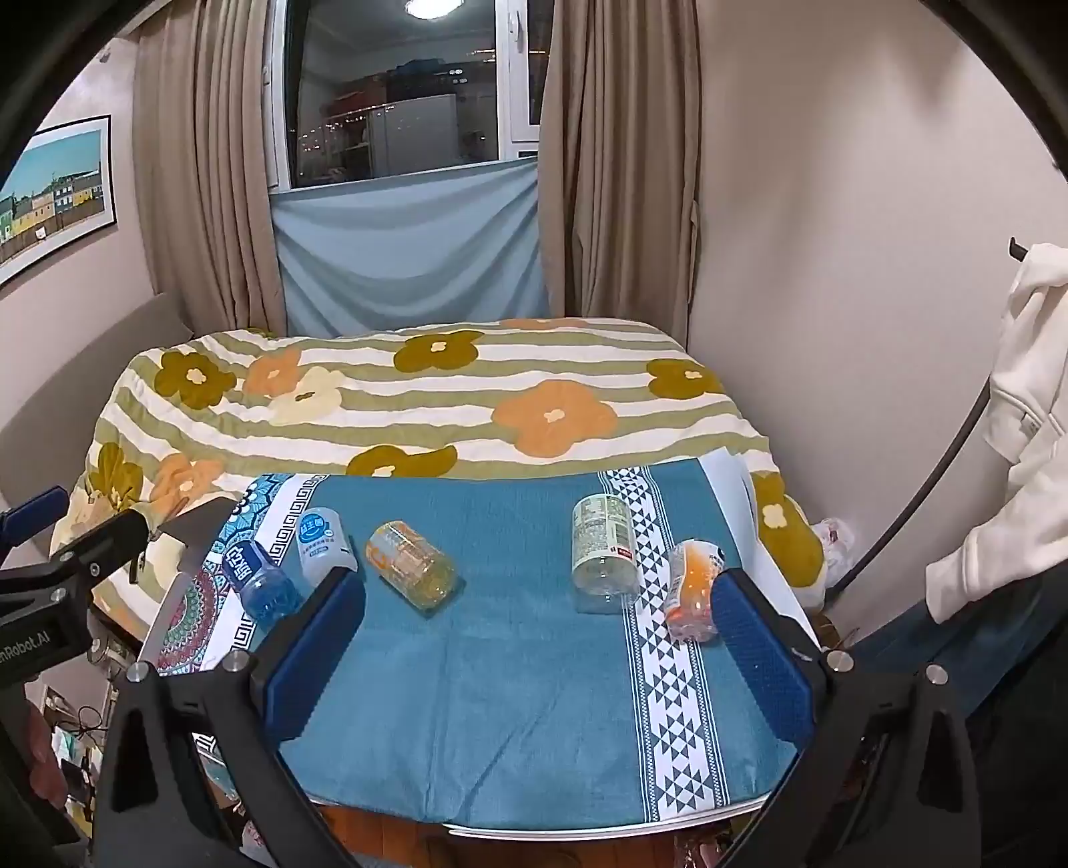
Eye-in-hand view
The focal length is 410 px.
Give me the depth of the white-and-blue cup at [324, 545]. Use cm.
Looks like 36.7 cm.
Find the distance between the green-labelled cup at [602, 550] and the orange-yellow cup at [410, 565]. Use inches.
~6.9 in
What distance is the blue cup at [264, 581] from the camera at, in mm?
Depth: 329 mm.
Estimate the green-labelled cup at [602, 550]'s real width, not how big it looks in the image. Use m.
I'd estimate 0.059 m.
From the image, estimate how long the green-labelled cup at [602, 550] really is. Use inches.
4.7 in, roughly.
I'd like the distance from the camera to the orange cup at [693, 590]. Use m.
It's 0.329 m away.
